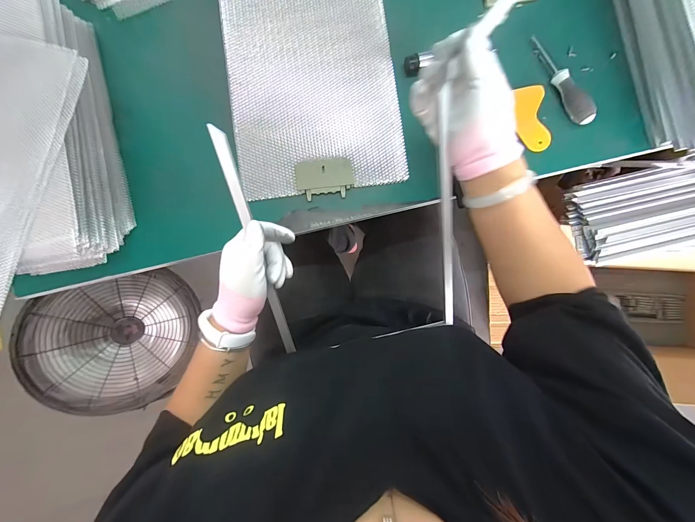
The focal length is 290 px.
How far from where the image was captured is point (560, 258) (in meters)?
0.327

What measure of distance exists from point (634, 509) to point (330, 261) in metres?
0.534

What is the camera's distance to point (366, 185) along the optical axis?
448mm

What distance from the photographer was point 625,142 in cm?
47.5

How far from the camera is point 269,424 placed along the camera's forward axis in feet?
0.822

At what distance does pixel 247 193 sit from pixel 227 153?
14.5cm

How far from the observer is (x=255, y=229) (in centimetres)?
32.3

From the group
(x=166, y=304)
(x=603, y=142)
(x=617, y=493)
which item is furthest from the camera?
(x=166, y=304)

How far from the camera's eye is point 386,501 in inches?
8.15

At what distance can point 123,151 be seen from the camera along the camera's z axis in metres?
0.452

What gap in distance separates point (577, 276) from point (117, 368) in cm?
108.4

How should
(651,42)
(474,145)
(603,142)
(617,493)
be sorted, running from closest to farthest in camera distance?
(617,493)
(474,145)
(651,42)
(603,142)

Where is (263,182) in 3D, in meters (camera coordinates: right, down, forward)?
(-0.127, -0.118, 0.441)

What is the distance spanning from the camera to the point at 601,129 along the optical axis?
1.628ft

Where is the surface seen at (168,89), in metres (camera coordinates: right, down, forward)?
(-0.302, -0.289, 0.495)

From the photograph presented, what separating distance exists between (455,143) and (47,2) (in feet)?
1.723

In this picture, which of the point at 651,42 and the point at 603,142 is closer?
the point at 651,42

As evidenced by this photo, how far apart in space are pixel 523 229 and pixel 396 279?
290 millimetres

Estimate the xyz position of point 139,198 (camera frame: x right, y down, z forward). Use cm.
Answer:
(-32.0, -9.6, 45.1)

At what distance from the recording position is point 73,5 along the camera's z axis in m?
0.448

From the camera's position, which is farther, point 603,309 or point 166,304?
point 166,304

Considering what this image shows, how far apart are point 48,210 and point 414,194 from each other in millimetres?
468

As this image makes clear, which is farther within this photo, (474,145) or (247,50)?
(247,50)
